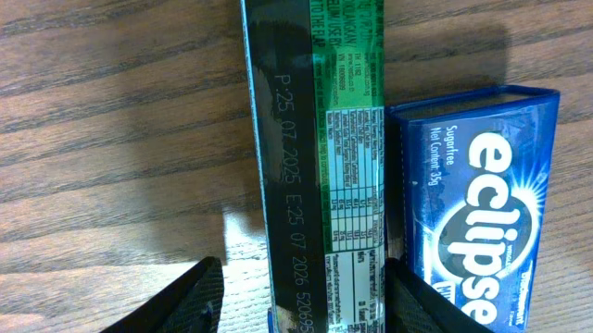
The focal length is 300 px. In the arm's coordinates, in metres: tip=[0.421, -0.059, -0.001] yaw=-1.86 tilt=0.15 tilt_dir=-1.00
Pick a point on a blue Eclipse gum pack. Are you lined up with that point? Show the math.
Blue Eclipse gum pack: pixel (476, 134)
Spot straight below the gripper: (295, 273)
Offset right in the picture: about 0.040 m
Offset up in the picture: about 0.048 m
Picture right, in the arm's axes = (cos(yaw), sin(yaw)) = (cos(-1.86), sin(-1.86)) = (-0.285, -0.958)
Picture up, in the arm's axes = (-sin(yaw), cos(yaw)) = (0.958, -0.285)
Move = offset right * picture right + offset up * picture up = 0.040 * (-0.285, -0.958) + 0.048 * (0.958, -0.285) = (0.035, -0.052) m
New position = tip + move = (0.421, -0.059) + (0.035, -0.052) = (0.456, -0.111) m
Distance to move = sqrt(0.035^2 + (-0.052)^2) = 0.063 m
Lined up (within 0.02 m)? 0.063 >= 0.02, so no
